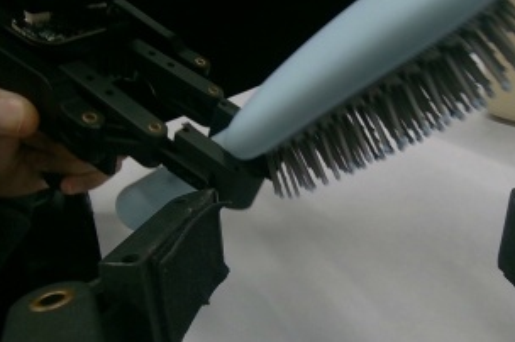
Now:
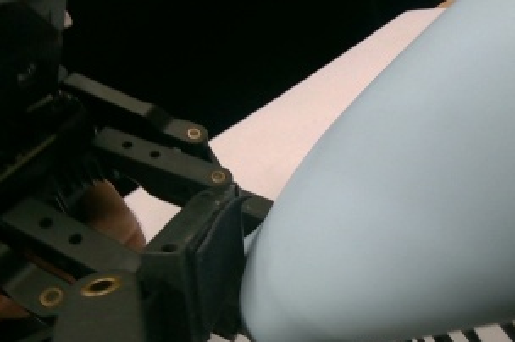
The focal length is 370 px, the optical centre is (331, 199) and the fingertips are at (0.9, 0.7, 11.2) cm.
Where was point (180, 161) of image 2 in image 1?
[188, 74]
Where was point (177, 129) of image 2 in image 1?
[188, 55]
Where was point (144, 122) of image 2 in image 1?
[167, 43]
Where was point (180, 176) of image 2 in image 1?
[186, 83]
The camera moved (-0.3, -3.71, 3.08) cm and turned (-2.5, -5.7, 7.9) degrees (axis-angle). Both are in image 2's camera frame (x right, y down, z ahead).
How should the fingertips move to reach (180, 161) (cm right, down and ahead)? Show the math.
Same point in image 1: (188, 74)
Lens distortion: small
Corrected for the turn = (188, 74) rotated by (2.5, 5.7, -7.9) degrees = (211, 79)
Shift in y = 79 - 161 = -82 px
Pixels from centre = 79 - 199 = -120 px
Depth = (focal length * move down - pixels from centre * move ahead) / shift = (370 * (-3.71) - (-120) * 3.08) / (-82) = (-1372.7 - (-369.6)) / (-82) = -1003.1 / (-82) = 12.2 cm
Right of the camera = (x - centre x) * depth / focal length = (180 - 331) * 12.2 / 370 = -5.0 cm
Down from the camera = (y - centre y) * depth / focal length = (161 - 199) * 12.2 / 370 = -1.3 cm
Offset = (right, down, depth) - fingertips = (-5.0, -1.3, 12.2) - (0.9, 0.7, 11.2) = (-5.9, -2.0, 1.0) cm
Between the fingers? no
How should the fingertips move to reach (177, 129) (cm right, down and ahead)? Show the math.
Same point in image 1: (188, 55)
Lens distortion: small
Corrected for the turn = (188, 55) rotated by (2.5, 5.7, -7.9) degrees = (208, 60)
Shift in y = 60 - 129 = -69 px
Pixels from centre = 60 - 199 = -139 px
Depth = (focal length * move down - pixels from centre * move ahead) / shift = (370 * (-3.71) - (-139) * 3.08) / (-69) = (-1372.7 - (-428.12)) / (-69) = -944.58 / (-69) = 13.7 cm
Right of the camera = (x - centre x) * depth / focal length = (177 - 331) * 13.7 / 370 = -5.7 cm
Down from the camera = (y - centre y) * depth / focal length = (129 - 199) * 13.7 / 370 = -2.6 cm
Offset = (right, down, depth) - fingertips = (-5.7, -2.6, 13.7) - (0.9, 0.7, 11.2) = (-6.6, -3.3, 2.5) cm
Between the fingers? no
